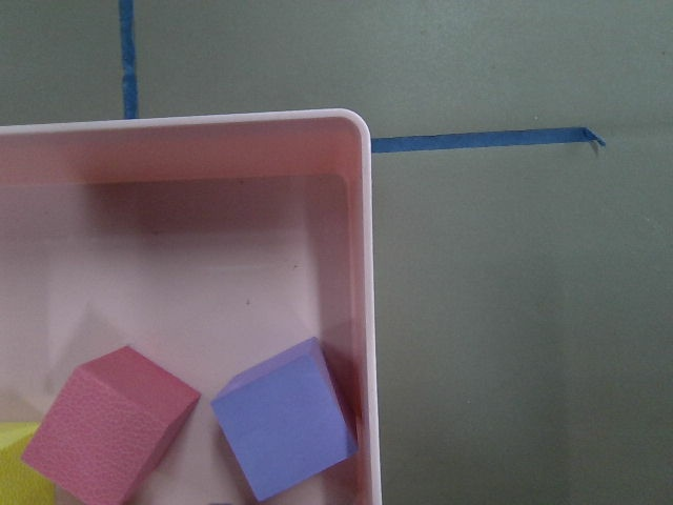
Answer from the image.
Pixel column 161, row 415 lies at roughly 27.5cm from the camera.
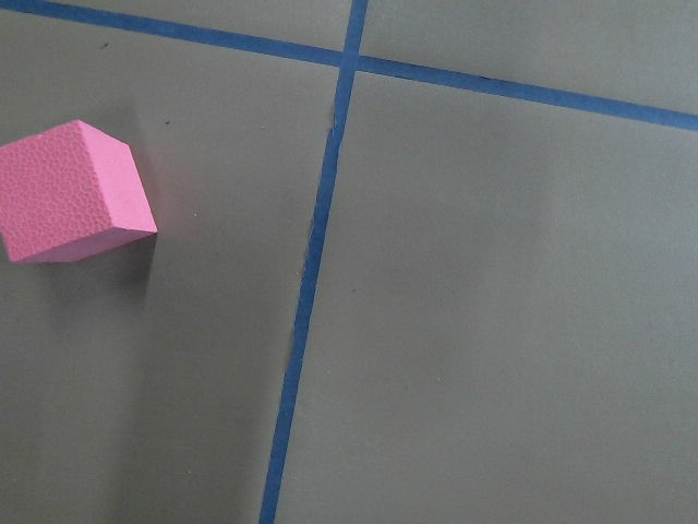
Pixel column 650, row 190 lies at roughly 32.8cm from the camera.
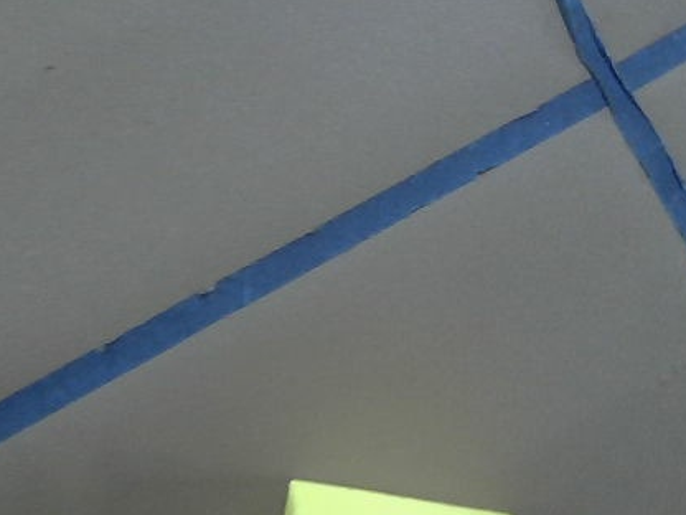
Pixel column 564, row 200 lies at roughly 22.5cm from the camera.
